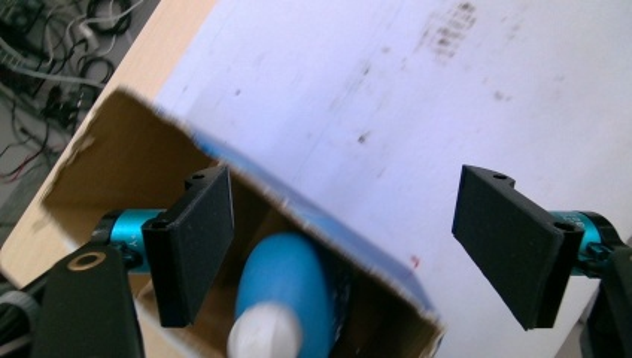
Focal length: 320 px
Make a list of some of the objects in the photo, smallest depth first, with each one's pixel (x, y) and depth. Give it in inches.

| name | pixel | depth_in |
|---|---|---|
| blue bottle | [292, 297] | 6.7 |
| black cable | [119, 27] | 48.0 |
| black cable | [88, 61] | 48.2 |
| black cable | [17, 132] | 49.4 |

